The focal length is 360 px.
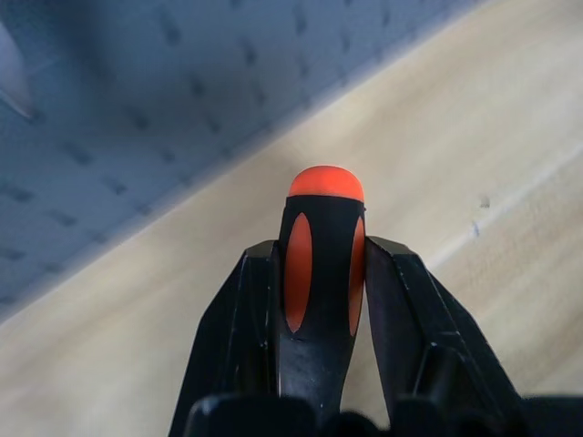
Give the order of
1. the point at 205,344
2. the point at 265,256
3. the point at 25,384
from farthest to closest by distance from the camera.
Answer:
the point at 25,384 → the point at 265,256 → the point at 205,344

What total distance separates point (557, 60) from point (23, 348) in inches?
11.72

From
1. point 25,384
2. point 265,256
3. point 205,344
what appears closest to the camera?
point 205,344

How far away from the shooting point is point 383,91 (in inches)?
7.42

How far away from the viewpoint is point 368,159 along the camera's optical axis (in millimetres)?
176

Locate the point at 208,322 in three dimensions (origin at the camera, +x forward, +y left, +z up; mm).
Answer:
(72, 17, -21)

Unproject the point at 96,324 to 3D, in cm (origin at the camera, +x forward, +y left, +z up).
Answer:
(16.0, 8.8, -4.7)

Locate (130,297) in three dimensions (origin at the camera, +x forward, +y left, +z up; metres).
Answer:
(0.163, 0.073, -0.035)

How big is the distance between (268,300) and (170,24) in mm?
93

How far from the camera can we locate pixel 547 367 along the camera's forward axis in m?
0.138

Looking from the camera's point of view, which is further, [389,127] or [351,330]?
[389,127]

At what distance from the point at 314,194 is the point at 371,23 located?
4.54 inches

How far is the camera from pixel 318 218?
99 mm

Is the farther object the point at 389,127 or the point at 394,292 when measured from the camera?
the point at 389,127

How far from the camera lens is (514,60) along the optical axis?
0.619 feet

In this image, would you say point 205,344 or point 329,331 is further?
point 329,331

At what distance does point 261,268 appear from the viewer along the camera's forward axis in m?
0.084

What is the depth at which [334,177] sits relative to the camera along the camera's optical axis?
101 mm

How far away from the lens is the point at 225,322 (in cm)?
7.1

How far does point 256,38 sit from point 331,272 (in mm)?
94

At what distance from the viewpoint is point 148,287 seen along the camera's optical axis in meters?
0.164

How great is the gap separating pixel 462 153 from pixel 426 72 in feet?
0.168

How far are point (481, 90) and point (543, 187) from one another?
5.9 cm
